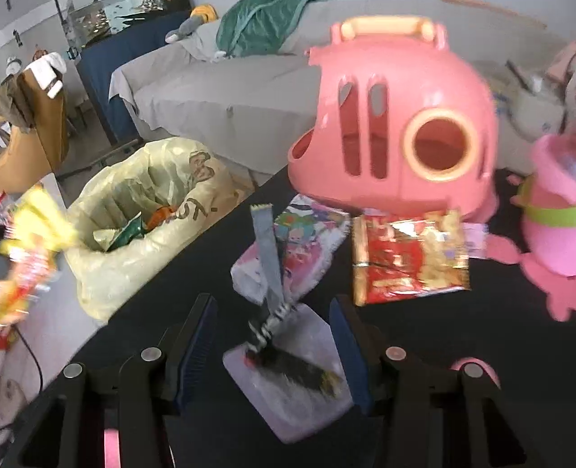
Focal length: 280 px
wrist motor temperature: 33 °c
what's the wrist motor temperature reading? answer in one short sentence the wrist motor temperature is 33 °c.
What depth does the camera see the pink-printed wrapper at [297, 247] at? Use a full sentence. The photo places the pink-printed wrapper at [297, 247] at a depth of 23.1 centimetres.
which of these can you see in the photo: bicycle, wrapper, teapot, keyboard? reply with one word wrapper
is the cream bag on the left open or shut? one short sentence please the cream bag is open at the top.
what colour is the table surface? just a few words black or very dark
